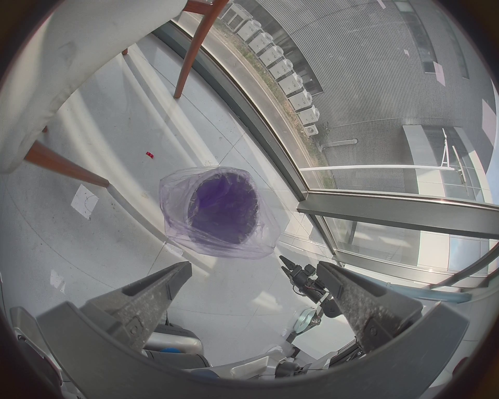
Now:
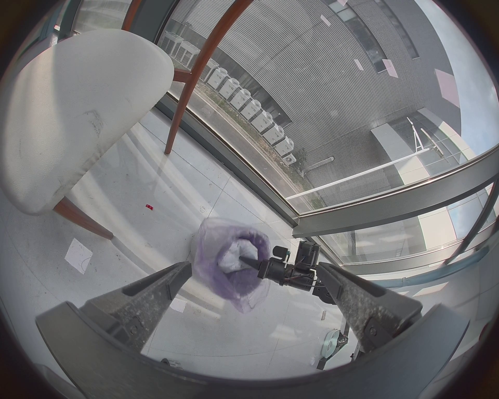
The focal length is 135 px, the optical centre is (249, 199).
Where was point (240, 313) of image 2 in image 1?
[228, 274]
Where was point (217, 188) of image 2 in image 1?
[227, 145]
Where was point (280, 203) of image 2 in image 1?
[292, 172]
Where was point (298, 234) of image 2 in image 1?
[302, 209]
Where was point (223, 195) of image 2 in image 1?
[233, 153]
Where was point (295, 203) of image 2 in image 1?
[307, 176]
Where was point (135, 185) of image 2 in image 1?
[141, 129]
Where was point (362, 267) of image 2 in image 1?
[354, 258]
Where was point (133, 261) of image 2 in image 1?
[129, 209]
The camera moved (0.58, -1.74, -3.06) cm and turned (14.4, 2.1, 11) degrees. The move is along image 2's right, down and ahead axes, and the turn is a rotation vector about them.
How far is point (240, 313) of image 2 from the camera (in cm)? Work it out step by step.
Same point in image 1: (228, 274)
Lens distortion: too large to triangulate
Depth ≈ 54.7 cm
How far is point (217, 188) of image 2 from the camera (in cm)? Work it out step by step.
Same point in image 1: (227, 145)
Lens distortion: small
With the camera's turn undone = (227, 145) rotated by (-14.4, -2.1, -11) degrees = (217, 186)
Parallax in y = 186 - 188 = -2 px, too small to triangulate
Depth ≈ 65.6 cm
